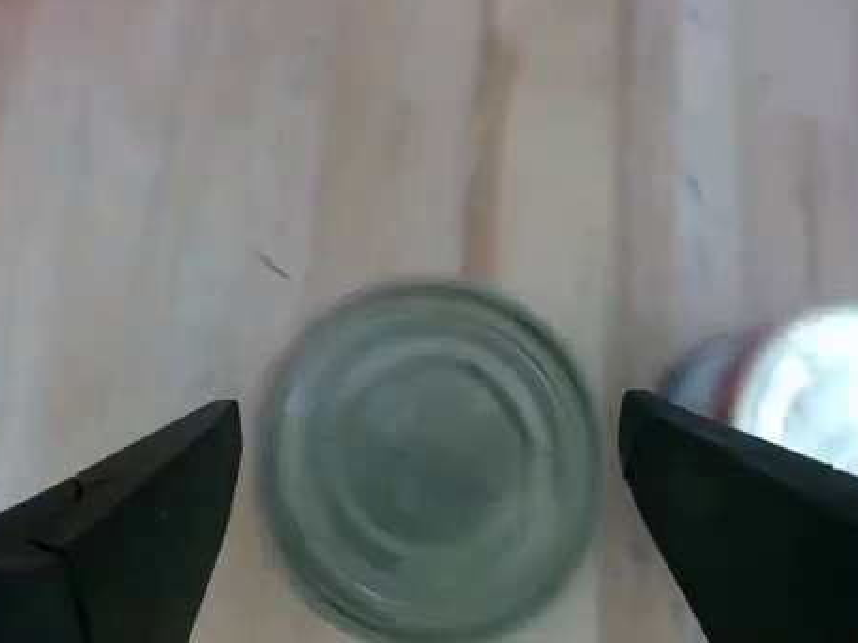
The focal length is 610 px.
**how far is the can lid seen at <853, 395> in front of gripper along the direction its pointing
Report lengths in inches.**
1.4 inches

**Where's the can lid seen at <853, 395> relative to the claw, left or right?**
right

